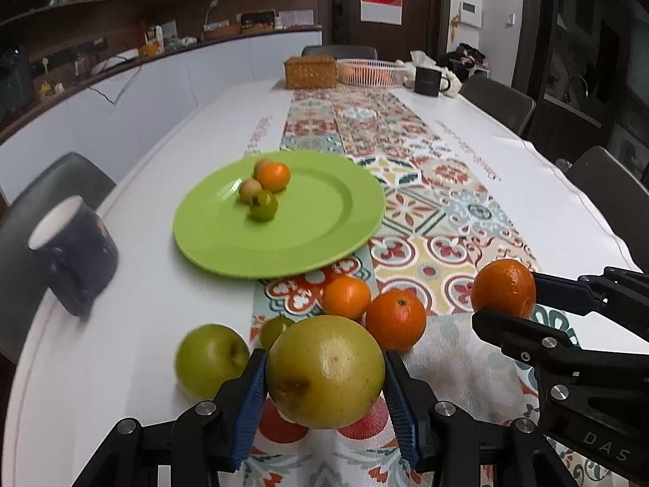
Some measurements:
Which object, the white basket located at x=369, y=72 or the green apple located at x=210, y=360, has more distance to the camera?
My answer is the white basket.
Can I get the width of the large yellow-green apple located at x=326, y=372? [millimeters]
Best guess: 44 mm.
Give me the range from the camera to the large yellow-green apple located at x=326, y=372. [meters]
0.090 m from the camera.
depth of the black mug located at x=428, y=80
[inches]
Looks like 25.9 in.
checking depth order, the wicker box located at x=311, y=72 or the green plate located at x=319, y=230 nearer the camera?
That would be the green plate.
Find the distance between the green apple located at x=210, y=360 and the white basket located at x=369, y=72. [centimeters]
91.6 cm
